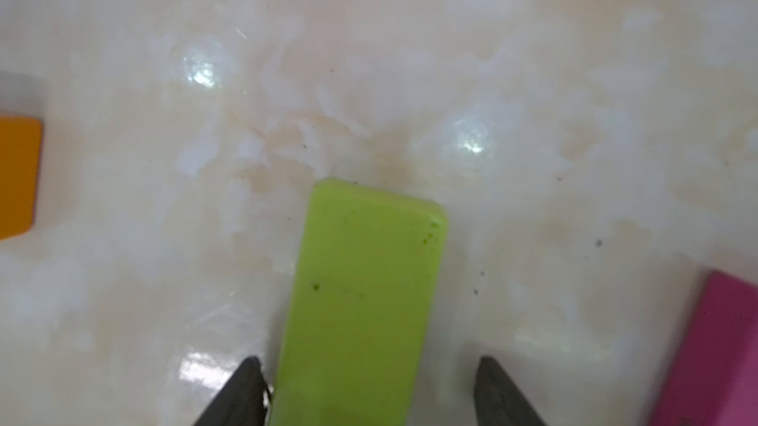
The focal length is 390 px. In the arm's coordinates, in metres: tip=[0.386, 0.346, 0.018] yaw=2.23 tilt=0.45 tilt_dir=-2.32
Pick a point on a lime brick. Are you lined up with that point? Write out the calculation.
Lime brick: at (362, 312)
Spot straight below the gripper: (379, 390)
Error right in the image ≈ -0.003 m
Error up in the image ≈ 0.024 m
Image right, in the arm's axes = (cos(yaw), sin(yaw)) = (cos(2.23), sin(2.23)) = (-0.612, 0.790)
Image up, in the arm's axes = (-sin(yaw), cos(yaw)) = (-0.790, -0.612)
Move = error right × image right + error up × image up = -0.003 × (-0.612, 0.790) + 0.024 × (-0.790, -0.612) = (-0.017, -0.017) m
Goal = tip + move = (0.386, 0.346) + (-0.017, -0.017) = (0.369, 0.329) m
Length of the move = √((-0.017)² + (-0.017)²) = 0.024 m
Lined up (within 0.02 m)? 0.024 ≥ 0.02, so no
